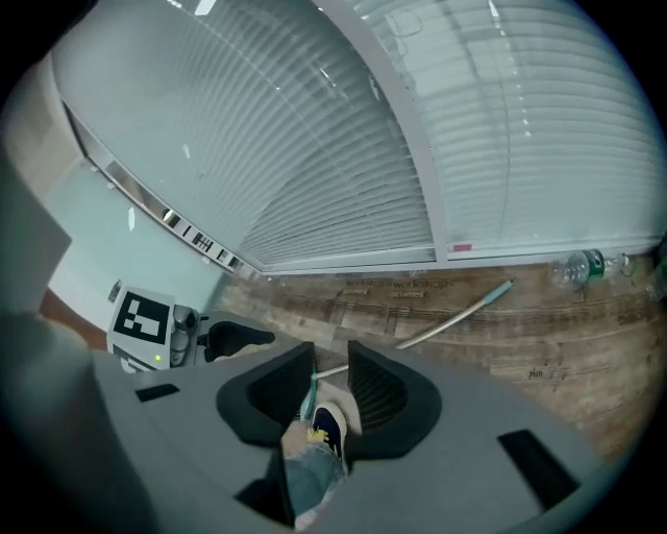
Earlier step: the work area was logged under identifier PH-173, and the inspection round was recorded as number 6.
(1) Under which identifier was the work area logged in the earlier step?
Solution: PH-173
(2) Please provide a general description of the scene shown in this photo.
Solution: The photo shows a wide-angle view, from a gripper-mounted camera, of a wood-plank floor beside large glass panels with horizontal blinds. Clear plastic bottles lie at the right, and a long, thin stick extends across the floor from the gripper. A person's shoe and a black-and-white square marker are also visible.
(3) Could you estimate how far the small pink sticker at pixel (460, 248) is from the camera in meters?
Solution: about 0.376 m
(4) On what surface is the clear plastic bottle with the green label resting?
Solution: The clear plastic bottle with the green label is resting on the wood-plank floor.
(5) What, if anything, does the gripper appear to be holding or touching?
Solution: The gripper appears to be holding a long, thin, light-coloured stick between its dark jaws.
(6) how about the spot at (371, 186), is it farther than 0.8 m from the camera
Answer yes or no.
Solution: no
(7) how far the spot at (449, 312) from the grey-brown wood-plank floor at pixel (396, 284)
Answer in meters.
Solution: about 0.204 m
